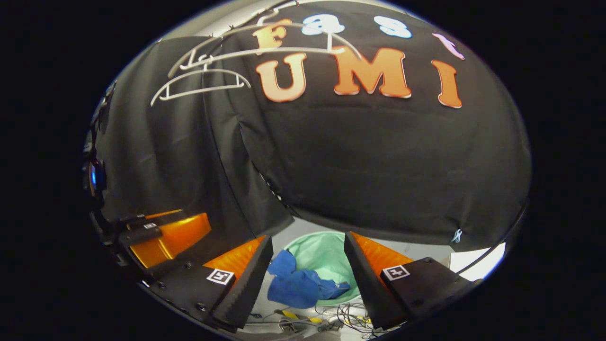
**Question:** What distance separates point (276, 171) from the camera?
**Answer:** 114cm

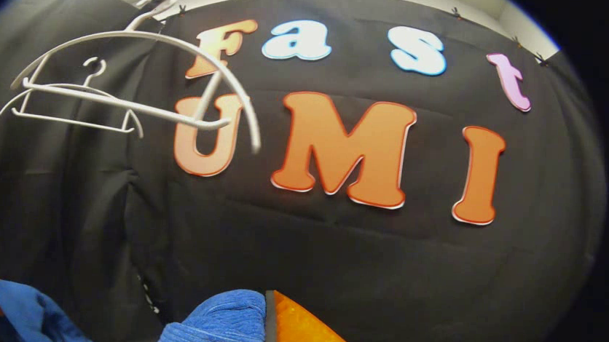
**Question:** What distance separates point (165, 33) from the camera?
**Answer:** 92cm

